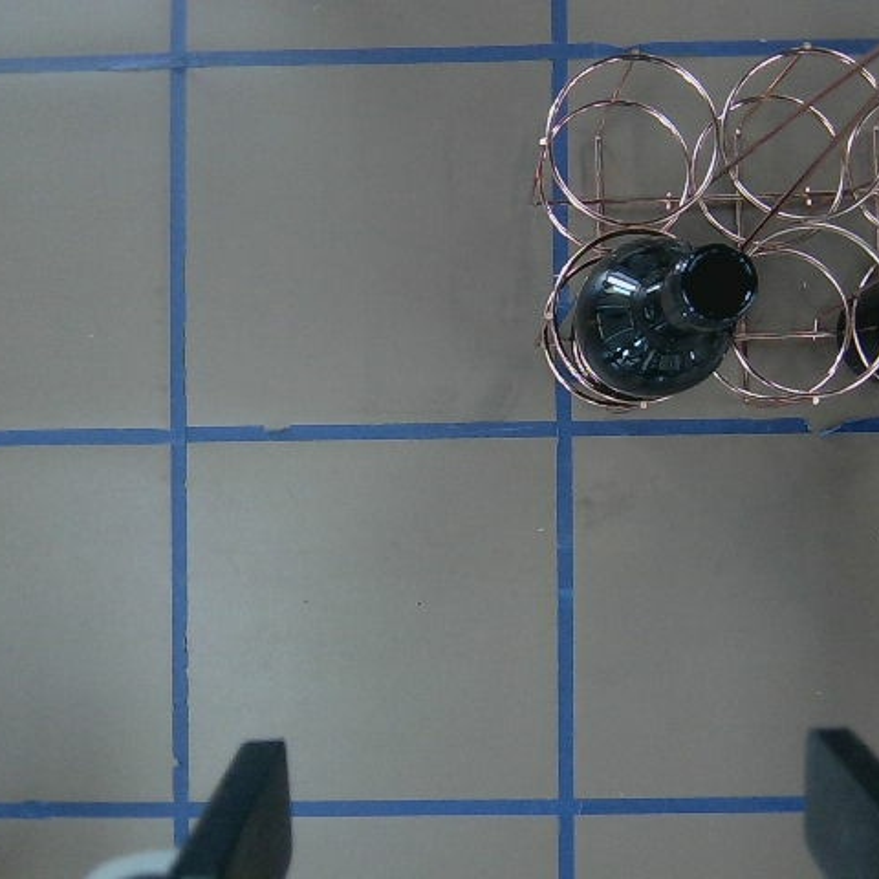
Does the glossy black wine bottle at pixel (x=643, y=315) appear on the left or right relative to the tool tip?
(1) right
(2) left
1

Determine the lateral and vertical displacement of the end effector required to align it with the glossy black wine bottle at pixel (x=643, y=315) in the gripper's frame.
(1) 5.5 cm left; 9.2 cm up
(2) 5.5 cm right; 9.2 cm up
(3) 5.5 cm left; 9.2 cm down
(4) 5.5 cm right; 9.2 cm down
2

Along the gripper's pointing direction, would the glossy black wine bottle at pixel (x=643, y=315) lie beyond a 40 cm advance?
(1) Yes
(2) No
2

